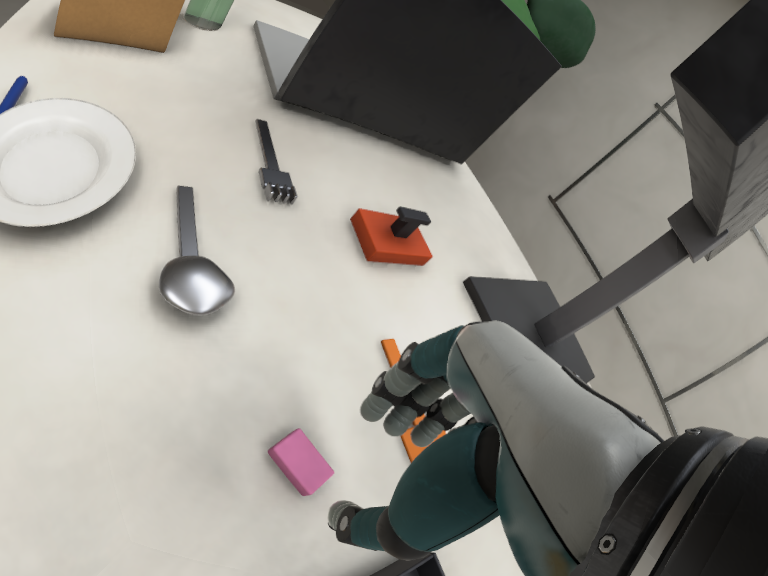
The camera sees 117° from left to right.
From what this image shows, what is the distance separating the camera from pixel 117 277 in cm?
21.9

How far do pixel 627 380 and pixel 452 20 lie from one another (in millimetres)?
2017

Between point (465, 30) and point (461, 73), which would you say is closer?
point (465, 30)

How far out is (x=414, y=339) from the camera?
0.373m

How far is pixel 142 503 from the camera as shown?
15.7 cm

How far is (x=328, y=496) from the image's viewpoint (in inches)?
9.07

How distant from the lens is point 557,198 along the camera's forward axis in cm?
205.9

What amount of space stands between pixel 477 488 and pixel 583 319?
0.455 metres

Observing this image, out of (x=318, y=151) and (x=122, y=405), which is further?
(x=318, y=151)

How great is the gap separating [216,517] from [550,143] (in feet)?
8.061

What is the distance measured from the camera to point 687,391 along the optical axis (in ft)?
4.791

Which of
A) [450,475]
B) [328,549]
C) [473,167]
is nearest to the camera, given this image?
[450,475]

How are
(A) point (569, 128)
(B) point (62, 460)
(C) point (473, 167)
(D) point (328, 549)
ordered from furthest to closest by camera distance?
1. (C) point (473, 167)
2. (A) point (569, 128)
3. (D) point (328, 549)
4. (B) point (62, 460)

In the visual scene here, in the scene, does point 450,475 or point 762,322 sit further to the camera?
point 762,322

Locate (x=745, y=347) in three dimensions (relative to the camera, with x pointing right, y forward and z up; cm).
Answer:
(180.2, 123.2, -29.7)

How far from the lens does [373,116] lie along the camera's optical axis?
534 millimetres

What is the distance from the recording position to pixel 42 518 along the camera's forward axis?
113mm

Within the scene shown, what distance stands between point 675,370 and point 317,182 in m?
2.031

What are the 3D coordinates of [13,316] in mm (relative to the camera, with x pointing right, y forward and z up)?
(-236, 155, -18)

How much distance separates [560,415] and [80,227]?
1.023 ft

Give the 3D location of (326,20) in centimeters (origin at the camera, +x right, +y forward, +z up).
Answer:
(-7.0, 37.4, 32.7)

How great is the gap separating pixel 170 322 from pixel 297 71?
1.175 ft

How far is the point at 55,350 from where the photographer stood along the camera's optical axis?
0.167 m
